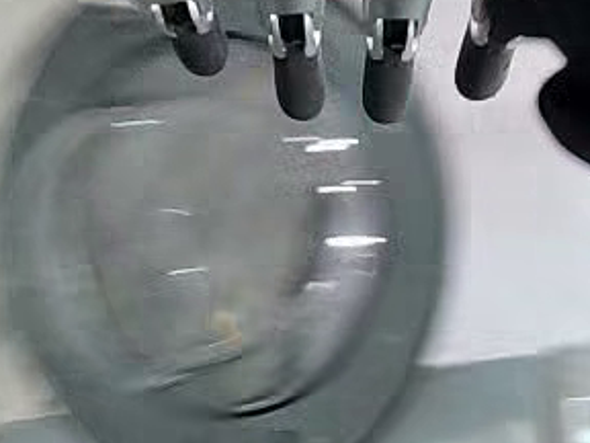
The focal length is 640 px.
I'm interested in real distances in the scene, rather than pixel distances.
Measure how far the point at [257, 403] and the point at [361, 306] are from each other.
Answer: 0.117 metres
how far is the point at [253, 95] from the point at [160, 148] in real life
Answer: 0.081 metres
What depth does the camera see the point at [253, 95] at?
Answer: 0.457 metres
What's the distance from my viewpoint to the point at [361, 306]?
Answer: 0.450 metres
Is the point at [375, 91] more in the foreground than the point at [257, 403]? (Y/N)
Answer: Y
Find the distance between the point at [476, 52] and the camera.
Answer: 0.144 metres
